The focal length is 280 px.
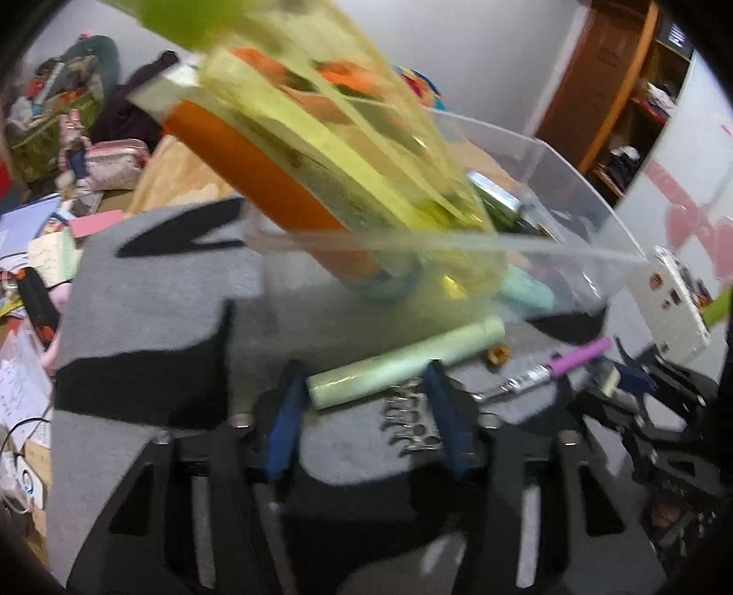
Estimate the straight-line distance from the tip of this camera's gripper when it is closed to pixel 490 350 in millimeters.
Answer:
71

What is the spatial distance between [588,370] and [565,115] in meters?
2.401

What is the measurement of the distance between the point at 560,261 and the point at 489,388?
0.077 metres

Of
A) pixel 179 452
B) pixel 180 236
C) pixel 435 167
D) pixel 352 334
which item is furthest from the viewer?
pixel 180 236

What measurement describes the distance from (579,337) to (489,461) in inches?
6.98

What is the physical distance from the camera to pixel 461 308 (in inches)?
5.23

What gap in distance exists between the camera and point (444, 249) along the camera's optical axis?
8.9 cm

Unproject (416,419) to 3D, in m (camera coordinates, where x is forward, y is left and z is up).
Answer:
(0.123, -0.024, -0.058)

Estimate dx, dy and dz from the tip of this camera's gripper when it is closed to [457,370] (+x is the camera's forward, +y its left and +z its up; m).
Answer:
(0.011, -0.049, -0.005)

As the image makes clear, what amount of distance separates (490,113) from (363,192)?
238.5 cm

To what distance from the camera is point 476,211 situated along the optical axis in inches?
3.90

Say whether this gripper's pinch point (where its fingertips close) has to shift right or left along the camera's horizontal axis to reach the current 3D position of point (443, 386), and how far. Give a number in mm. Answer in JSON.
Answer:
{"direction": "right", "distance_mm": 28}

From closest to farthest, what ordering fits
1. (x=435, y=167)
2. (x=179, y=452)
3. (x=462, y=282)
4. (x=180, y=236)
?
1. (x=179, y=452)
2. (x=435, y=167)
3. (x=462, y=282)
4. (x=180, y=236)

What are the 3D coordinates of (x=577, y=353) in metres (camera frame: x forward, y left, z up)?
(0.153, -0.146, -0.040)

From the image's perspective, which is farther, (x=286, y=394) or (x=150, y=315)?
(x=150, y=315)

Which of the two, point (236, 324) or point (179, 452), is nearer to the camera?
point (179, 452)

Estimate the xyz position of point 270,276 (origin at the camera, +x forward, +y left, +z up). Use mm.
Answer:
(91, 32, 7)

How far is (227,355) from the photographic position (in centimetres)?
11.6

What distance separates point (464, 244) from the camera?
87mm

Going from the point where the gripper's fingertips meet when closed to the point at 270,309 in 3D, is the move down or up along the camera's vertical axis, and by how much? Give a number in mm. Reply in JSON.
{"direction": "up", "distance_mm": 28}

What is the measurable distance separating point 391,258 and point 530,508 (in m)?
0.148

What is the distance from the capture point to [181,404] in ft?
0.329

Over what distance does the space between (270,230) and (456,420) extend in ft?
0.258

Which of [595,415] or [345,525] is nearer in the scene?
[345,525]

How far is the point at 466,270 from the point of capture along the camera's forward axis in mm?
105

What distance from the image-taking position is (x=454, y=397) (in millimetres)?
90

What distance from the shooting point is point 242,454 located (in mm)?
63
